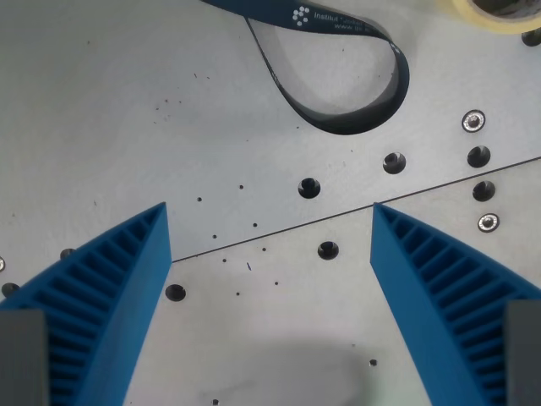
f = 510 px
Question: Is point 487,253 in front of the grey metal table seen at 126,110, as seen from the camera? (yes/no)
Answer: No

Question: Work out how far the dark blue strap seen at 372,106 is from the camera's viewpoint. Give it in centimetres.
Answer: 39 centimetres from the camera.

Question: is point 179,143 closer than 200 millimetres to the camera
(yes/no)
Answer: No

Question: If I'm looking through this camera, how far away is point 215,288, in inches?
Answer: Around 18 inches.

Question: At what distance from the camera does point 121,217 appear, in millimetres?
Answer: It's 425 millimetres away.

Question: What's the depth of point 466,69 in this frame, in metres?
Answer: Approximately 0.38 metres.

